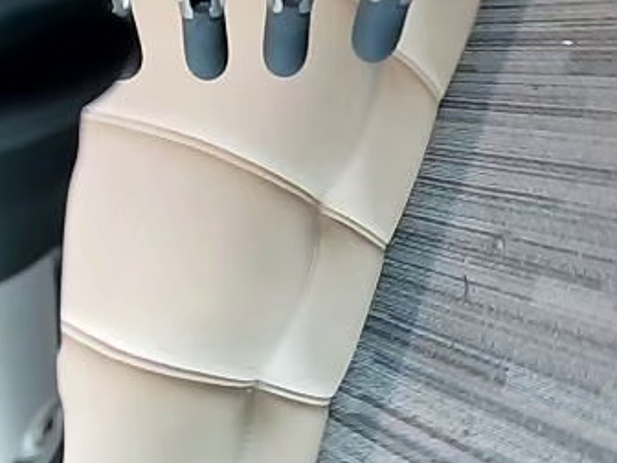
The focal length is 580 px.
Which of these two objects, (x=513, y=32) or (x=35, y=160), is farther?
(x=513, y=32)

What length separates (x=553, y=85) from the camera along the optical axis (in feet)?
2.498

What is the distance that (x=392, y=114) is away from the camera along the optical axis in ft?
2.110

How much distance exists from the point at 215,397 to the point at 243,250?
0.128 m

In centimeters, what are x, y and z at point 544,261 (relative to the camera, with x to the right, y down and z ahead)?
(25.0, 3.0, 71.9)

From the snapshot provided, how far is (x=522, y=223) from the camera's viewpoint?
0.741 metres

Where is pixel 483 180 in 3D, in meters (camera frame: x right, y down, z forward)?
(0.207, -0.064, 0.772)

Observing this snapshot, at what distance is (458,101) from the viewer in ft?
2.664

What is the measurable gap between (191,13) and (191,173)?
0.338m

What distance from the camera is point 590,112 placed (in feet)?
2.412

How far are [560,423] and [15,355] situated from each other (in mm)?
695

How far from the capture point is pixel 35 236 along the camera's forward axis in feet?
0.186

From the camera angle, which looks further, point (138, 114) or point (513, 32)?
point (513, 32)

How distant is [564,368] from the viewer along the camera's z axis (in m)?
0.686

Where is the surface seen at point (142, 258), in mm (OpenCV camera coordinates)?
(-138, 23, 476)

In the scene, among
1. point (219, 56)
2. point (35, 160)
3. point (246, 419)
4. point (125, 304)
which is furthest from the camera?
point (246, 419)

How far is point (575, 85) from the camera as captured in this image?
0.750m

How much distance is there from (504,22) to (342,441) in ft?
1.872

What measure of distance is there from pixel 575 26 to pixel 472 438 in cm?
49.2

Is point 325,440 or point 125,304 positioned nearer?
point 125,304

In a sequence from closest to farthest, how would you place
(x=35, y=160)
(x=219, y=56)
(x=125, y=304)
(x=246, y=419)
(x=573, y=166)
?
(x=35, y=160), (x=219, y=56), (x=125, y=304), (x=246, y=419), (x=573, y=166)

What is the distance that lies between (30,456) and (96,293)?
1.425 ft

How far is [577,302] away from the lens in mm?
696
